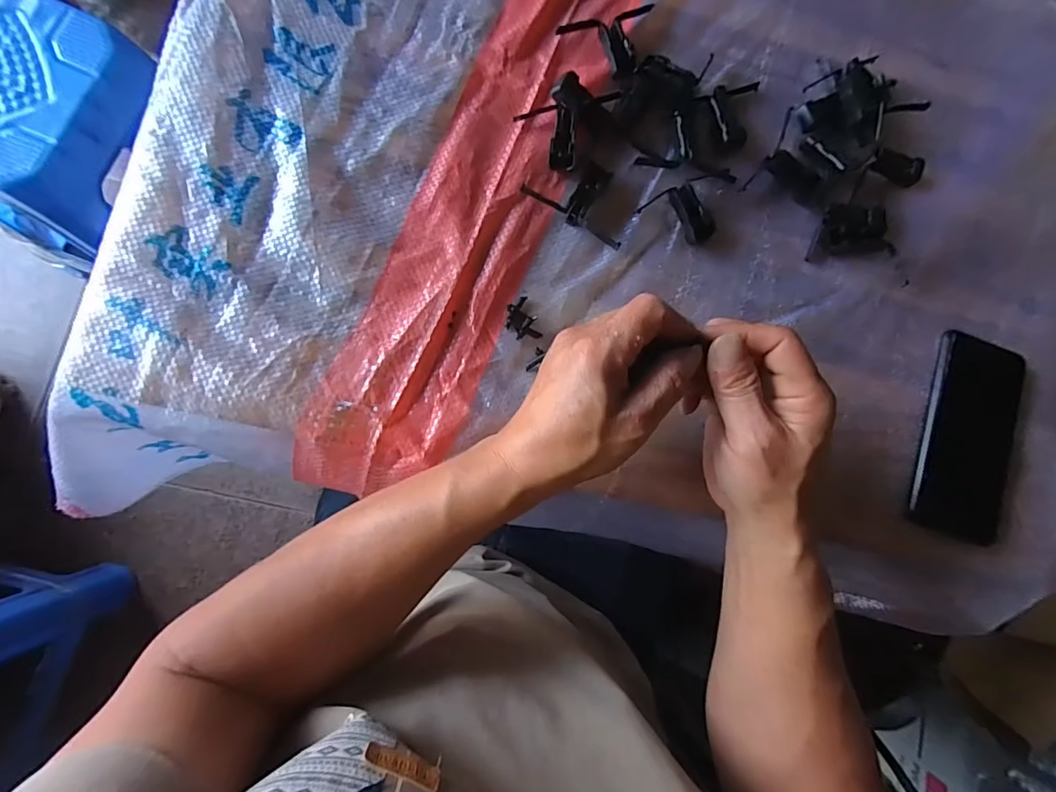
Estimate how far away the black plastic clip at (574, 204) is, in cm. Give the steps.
Edge pixels: (520, 189), (621, 243)
Actual size across the view: about 8.5 cm
Size in pixels = sqrt((621 - 520)^2 + (243 - 189)^2) = 115 px
Focal length: about 470 px
Distance = focal length * actual size / size in pixels = 470 * 8.5 / 115 = 34.7 cm
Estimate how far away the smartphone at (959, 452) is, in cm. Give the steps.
Edge pixels: (988, 341), (948, 537)
Actual size across the view: about 16.1 cm
Size in pixels = sqrt((988 - 948)^2 + (537 - 341)^2) = 200 px
Distance = focal length * actual size / size in pixels = 470 * 16.1 / 200 = 37.8 cm
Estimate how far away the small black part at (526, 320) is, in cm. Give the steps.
Edge pixels: (520, 296), (538, 338)
Actual size across the view: about 3.3 cm
Size in pixels = sqrt((538 - 520)^2 + (338 - 296)^2) = 46 px
Distance = focal length * actual size / size in pixels = 470 * 3.3 / 46 = 33.7 cm
